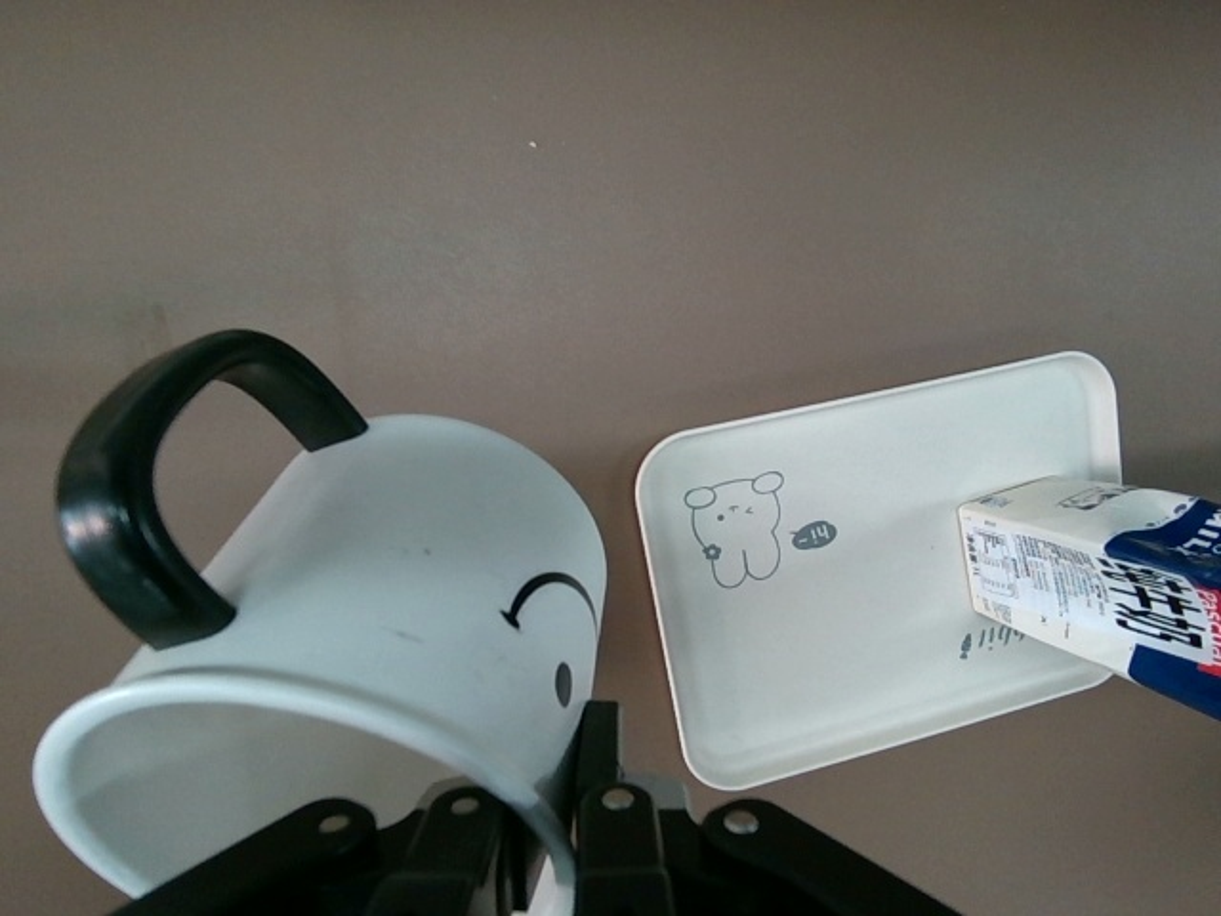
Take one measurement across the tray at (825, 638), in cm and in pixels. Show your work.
True span ≈ 21.9 cm
Edge pixels: (862, 396), (932, 733)
Span in the image = √((932 - 862)² + (733 - 396)²) = 344 px
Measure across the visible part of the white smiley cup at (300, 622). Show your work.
True span ≈ 8.8 cm
Edge pixels: (109, 606), (594, 648)
Span in the image = √((594 - 109)² + (648 - 606)²) = 487 px
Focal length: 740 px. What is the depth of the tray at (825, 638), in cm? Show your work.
Distance = focal length × true span / span in the image = 740 × 21.9 / 344 = 47.1 cm
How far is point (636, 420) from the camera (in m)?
0.41
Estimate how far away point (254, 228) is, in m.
0.36
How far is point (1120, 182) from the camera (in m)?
0.44
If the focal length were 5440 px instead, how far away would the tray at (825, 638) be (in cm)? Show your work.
Distance = focal length × true span / span in the image = 5440 × 21.9 / 344 = 346.3 cm
